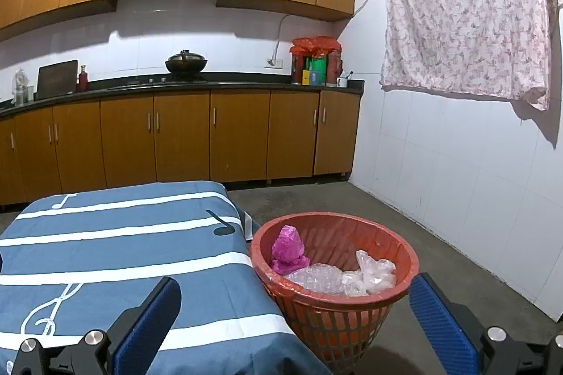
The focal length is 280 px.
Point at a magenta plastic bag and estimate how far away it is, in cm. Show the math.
Location: (287, 250)
Opposite edges: (272, 255), (303, 243)
Size in pixels = √((303 - 272)² + (255 - 243)²) = 33 px
Real size ≈ 5.6 cm
Depth = focal length × real size / size in pixels = 280 × 5.6 / 33 = 47.5 cm
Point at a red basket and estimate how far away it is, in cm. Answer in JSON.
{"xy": [339, 326], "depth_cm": 35.7}
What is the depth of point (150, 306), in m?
0.085
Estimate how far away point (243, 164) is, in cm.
192.7
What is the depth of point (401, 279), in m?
0.427
